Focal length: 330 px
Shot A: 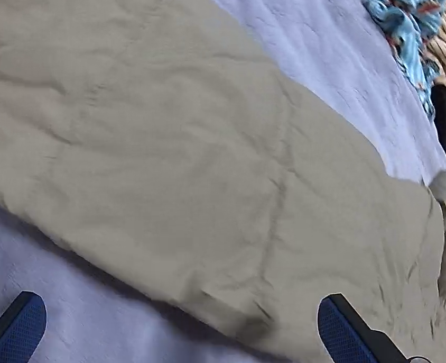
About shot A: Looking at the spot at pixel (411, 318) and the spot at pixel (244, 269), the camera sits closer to the spot at pixel (244, 269).
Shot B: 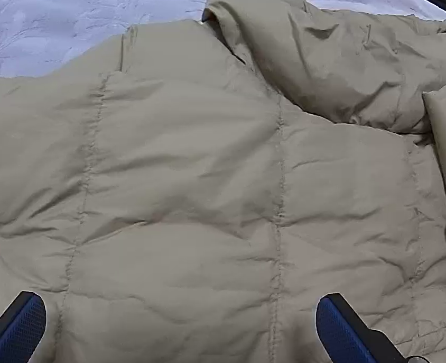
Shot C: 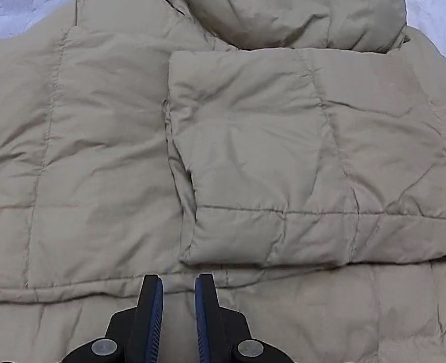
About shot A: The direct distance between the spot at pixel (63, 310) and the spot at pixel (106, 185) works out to 51mm.
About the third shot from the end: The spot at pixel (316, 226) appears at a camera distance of 166mm.
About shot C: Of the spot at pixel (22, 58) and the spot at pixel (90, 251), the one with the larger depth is the spot at pixel (22, 58).
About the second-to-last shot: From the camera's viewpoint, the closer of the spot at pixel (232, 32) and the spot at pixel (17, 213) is the spot at pixel (17, 213).
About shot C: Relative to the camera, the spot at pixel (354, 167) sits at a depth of 177mm.
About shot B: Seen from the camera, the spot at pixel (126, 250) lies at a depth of 141mm.
